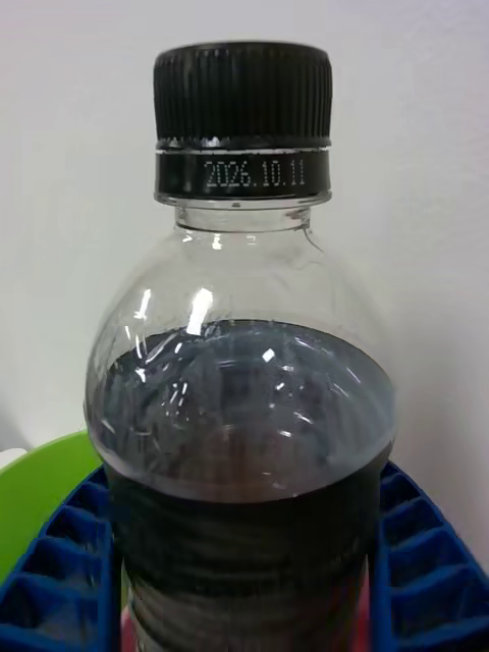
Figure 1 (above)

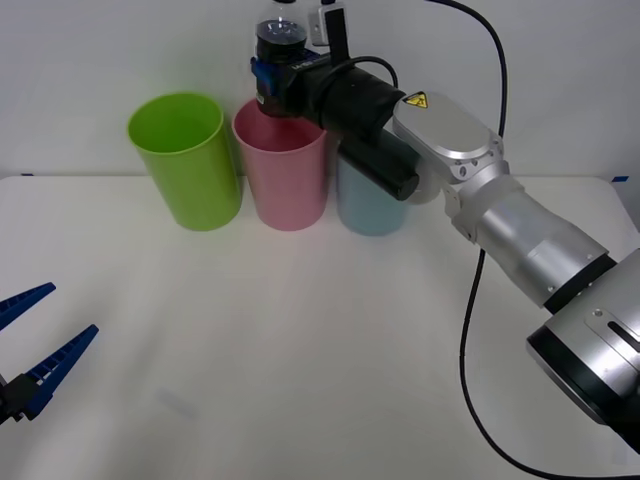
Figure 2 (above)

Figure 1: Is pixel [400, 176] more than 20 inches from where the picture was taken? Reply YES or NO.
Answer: NO
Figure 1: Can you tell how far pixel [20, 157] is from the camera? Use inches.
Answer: 14 inches
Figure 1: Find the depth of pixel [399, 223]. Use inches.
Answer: 11 inches
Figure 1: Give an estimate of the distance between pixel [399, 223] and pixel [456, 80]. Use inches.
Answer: 4 inches
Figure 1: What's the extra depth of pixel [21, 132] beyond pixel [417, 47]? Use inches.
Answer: 4 inches
